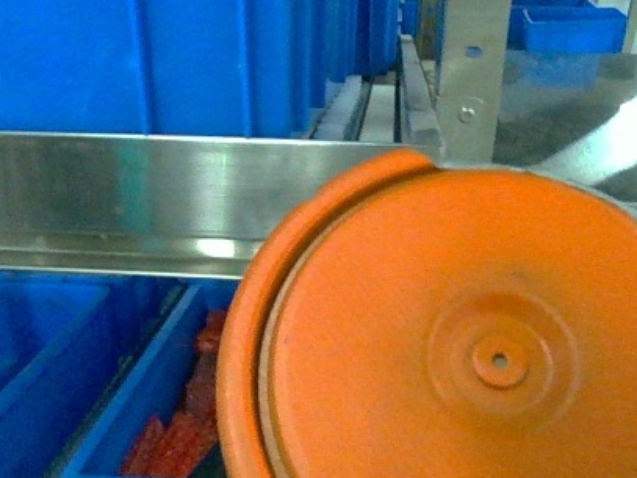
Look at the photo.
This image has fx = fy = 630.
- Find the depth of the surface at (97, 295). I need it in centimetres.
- 107.6 cm
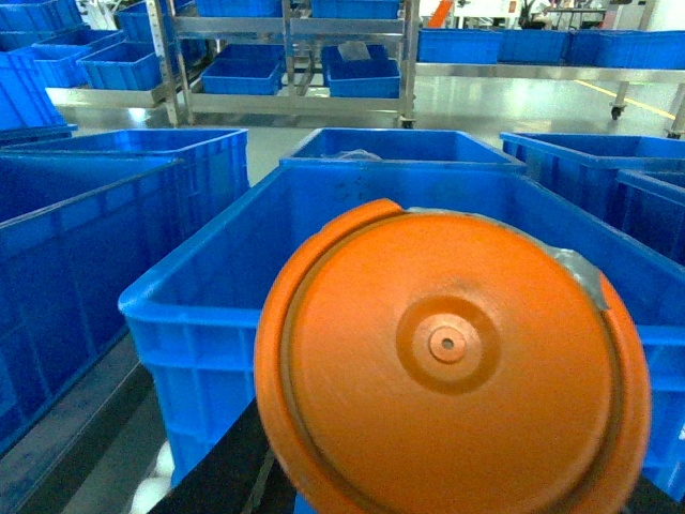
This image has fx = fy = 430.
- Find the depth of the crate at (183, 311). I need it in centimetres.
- 20.2 cm
